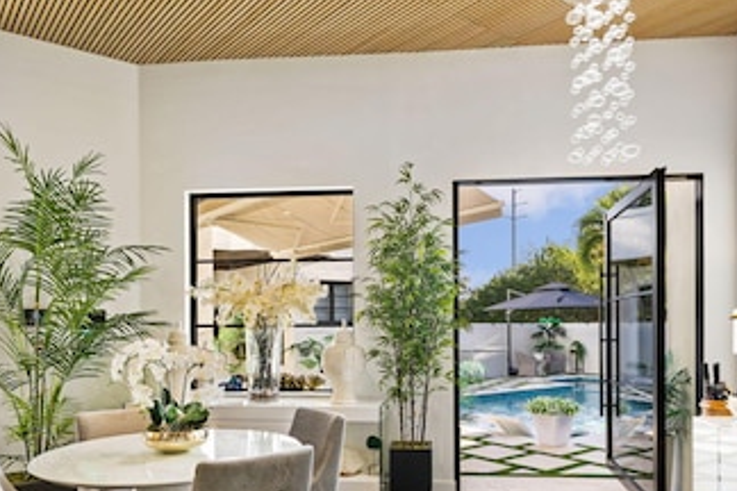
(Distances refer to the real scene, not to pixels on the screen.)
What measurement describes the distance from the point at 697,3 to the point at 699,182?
1.14 meters

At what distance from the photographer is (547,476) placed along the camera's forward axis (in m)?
5.16

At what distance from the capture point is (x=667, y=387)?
14.3ft

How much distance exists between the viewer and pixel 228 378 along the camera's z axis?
189 inches

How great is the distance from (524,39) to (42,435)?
398 cm

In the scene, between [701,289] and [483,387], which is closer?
[701,289]

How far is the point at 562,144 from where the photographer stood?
4.61 meters

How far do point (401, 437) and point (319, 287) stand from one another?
1230 millimetres

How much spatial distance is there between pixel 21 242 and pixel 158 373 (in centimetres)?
169

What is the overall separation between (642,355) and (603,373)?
2.82 feet

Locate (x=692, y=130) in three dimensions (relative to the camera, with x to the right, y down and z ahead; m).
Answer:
(2.18, -0.75, 4.47)

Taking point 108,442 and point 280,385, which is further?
point 280,385

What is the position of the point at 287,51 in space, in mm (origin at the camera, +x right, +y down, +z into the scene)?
(-570, -1357, 4856)

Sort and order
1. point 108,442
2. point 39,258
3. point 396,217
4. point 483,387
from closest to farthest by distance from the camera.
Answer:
point 108,442
point 39,258
point 396,217
point 483,387

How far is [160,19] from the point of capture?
4.36 metres

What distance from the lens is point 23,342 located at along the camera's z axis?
4180mm

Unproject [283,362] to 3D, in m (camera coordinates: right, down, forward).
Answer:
(-0.65, 0.91, 4.93)

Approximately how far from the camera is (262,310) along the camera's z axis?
13.7ft

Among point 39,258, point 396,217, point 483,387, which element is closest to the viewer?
point 39,258

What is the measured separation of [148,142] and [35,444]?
232cm

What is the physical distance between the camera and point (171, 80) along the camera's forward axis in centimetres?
506

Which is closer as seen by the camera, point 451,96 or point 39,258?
point 39,258

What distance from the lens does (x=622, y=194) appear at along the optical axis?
15.8 ft
